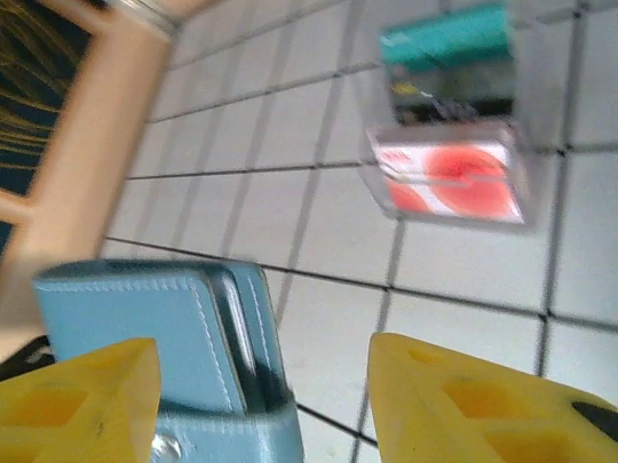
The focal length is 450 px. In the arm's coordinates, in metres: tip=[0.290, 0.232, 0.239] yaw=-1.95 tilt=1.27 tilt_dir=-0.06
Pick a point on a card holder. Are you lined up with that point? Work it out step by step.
Card holder: pixel (227, 405)
Where the gripper would land if lowered straight down: below the picture
Offset right in the picture: about -0.034 m
Offset up in the picture: about 0.001 m
Picture right, in the arm's axes = (cos(yaw), sin(yaw)) = (cos(-1.95), sin(-1.95)) = (-0.370, -0.929)
Picture up, in the arm's axes = (-sin(yaw), cos(yaw)) = (0.929, -0.370)
Move = offset right * picture right + offset up * picture up = -0.034 * (-0.370, -0.929) + 0.001 * (0.929, -0.370) = (0.014, 0.031) m
Target = tip + move = (0.290, 0.232) + (0.014, 0.031) = (0.304, 0.263) m
Length of the move = sqrt(0.014^2 + 0.031^2) = 0.034 m
Lined up (within 0.02 m)? 0.034 >= 0.02, so no
